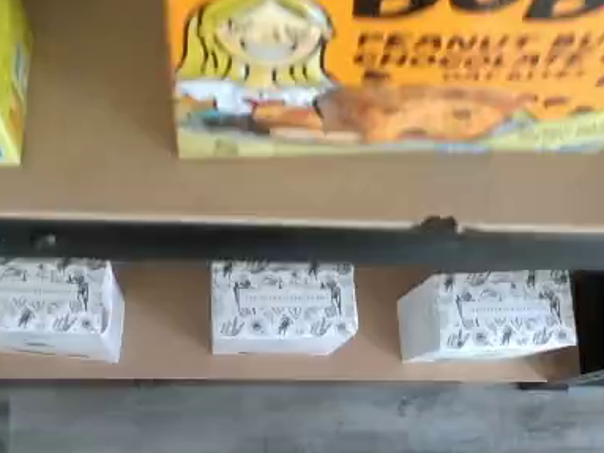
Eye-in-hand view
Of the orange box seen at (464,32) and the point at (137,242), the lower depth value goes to the orange box seen at (464,32).
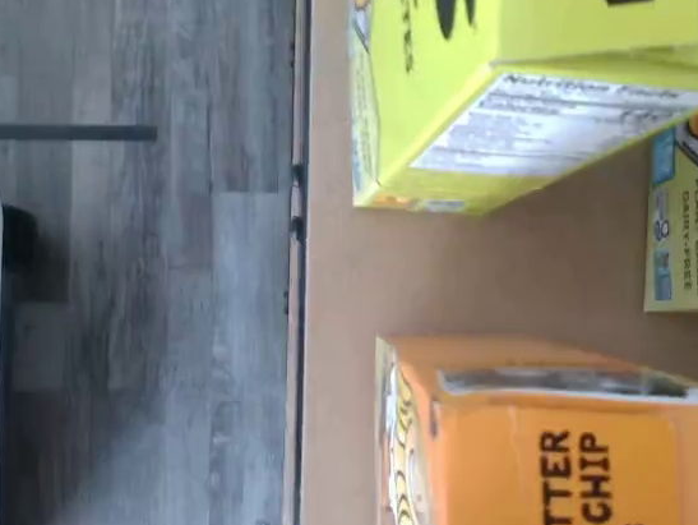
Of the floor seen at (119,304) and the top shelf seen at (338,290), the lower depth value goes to the top shelf.
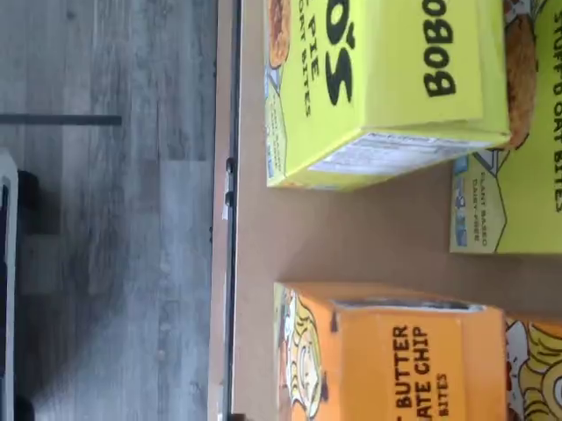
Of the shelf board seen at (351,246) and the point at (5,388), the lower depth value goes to the shelf board seen at (351,246).
